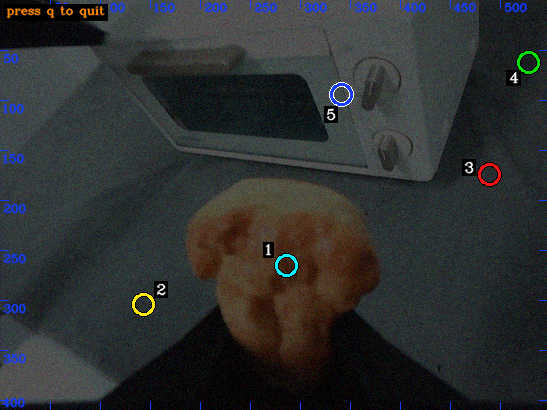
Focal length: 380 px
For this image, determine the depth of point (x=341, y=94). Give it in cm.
33cm
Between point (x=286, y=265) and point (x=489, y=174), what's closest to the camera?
Point (x=286, y=265)
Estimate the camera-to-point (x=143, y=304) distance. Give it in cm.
46cm
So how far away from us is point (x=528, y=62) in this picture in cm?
44cm
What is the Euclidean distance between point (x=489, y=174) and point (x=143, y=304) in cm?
40cm
